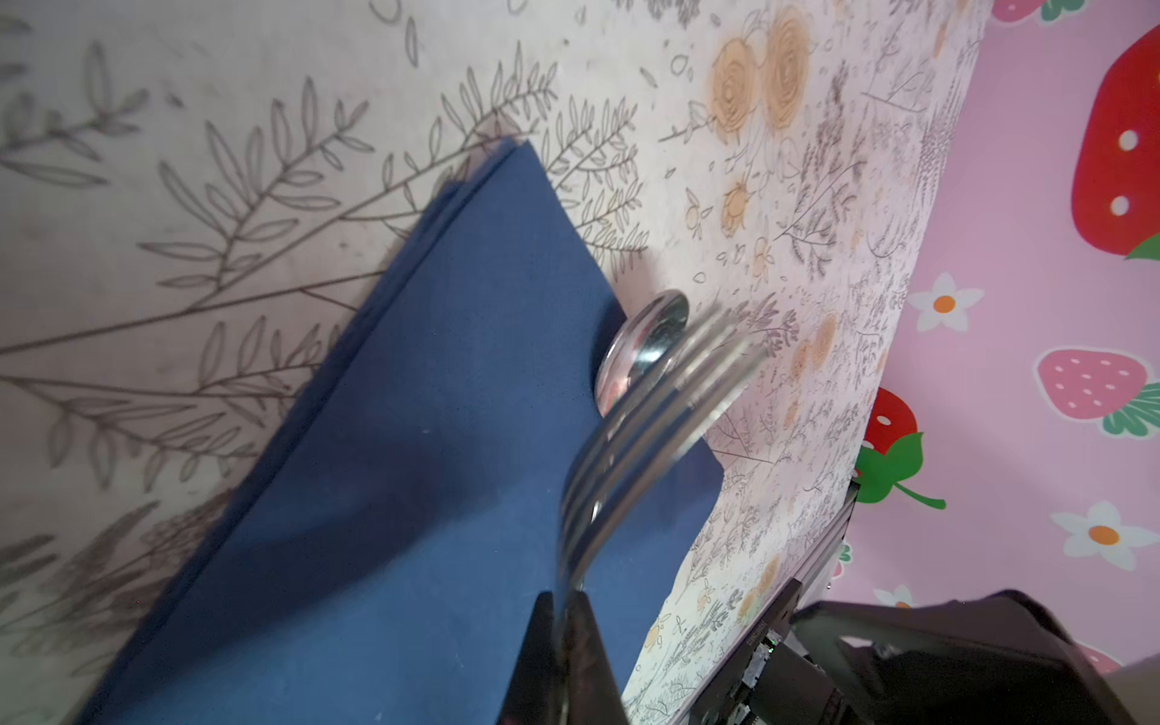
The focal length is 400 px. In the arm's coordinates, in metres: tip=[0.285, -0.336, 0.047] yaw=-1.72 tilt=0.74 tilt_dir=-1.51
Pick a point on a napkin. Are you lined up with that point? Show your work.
Napkin: pixel (348, 608)
Where the gripper would land if lowered straight down: (481, 538)
Gap right in the image ≈ -0.035 m
Gap up in the image ≈ 0.000 m
Image right, in the arm's axes = (cos(yaw), sin(yaw)) = (cos(-1.72), sin(-1.72)) = (-0.149, -0.989)
Image up, in the arm's axes = (-sin(yaw), cos(yaw)) = (0.989, -0.149)
Move = gap right · image right + gap up · image up = -0.035 · (-0.149, -0.989) + 0.000 · (0.989, -0.149) = (0.005, 0.035) m
Target = tip + move = (0.285, -0.336) + (0.005, 0.035) = (0.290, -0.301) m
Distance to move = √(0.005² + 0.035²) = 0.035 m
Lined up (within 0.02 m)? 0.035 ≥ 0.02, so no
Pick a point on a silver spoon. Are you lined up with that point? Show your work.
Silver spoon: pixel (650, 333)
Where the gripper would land if lowered straight down: (481, 538)
Gap right in the image ≈ 0.056 m
Gap up in the image ≈ 0.051 m
Image right, in the arm's axes = (cos(yaw), sin(yaw)) = (cos(-1.72), sin(-1.72)) = (-0.149, -0.989)
Image up, in the arm's axes = (-sin(yaw), cos(yaw)) = (0.989, -0.149)
Move = gap right · image right + gap up · image up = 0.056 · (-0.149, -0.989) + 0.051 · (0.989, -0.149) = (0.042, -0.063) m
Target = tip + move = (0.285, -0.336) + (0.042, -0.063) = (0.327, -0.399) m
Distance to move = √(0.042² + (-0.063)²) = 0.076 m
Lined up (within 0.02 m)? 0.076 ≥ 0.02, so no
